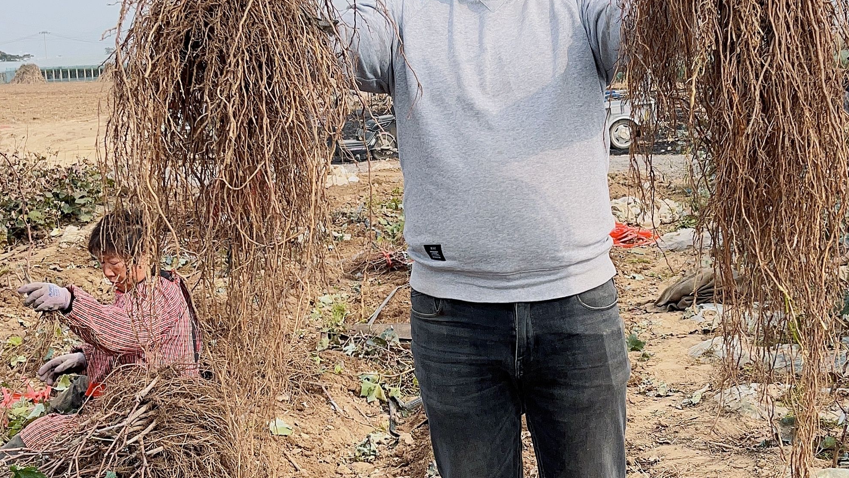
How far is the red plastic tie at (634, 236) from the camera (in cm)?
786.3
